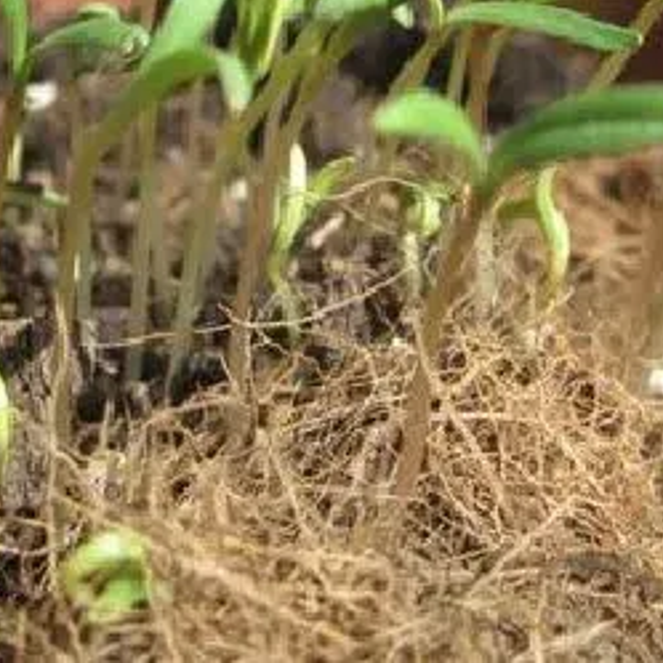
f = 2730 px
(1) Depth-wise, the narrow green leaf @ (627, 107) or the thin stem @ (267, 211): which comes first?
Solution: The narrow green leaf.
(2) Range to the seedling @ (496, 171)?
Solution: Approx. 16.8 cm.
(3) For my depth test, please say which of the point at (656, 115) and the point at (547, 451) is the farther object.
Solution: The point at (547, 451).
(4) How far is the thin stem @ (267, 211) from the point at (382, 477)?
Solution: Approx. 2.1 cm.
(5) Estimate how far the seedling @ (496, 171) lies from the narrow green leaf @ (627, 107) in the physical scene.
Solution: Approx. 1.0 cm.
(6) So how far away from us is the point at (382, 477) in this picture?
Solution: Approx. 19.3 cm.
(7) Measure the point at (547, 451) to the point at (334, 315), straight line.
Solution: Approx. 1.9 cm.
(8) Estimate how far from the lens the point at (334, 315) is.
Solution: Approx. 20.3 cm.
